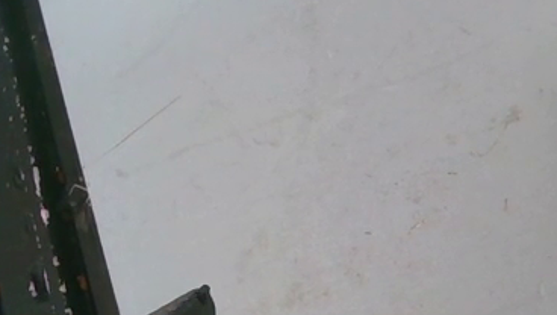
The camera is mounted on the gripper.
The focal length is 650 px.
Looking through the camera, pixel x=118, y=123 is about four hundred fifty millimetres away.
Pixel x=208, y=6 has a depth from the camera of four hundred fifty-eight millimetres.
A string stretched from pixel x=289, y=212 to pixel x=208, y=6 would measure one hundred fifty millimetres.
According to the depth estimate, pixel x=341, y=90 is four hundred nineteen millimetres from the camera.
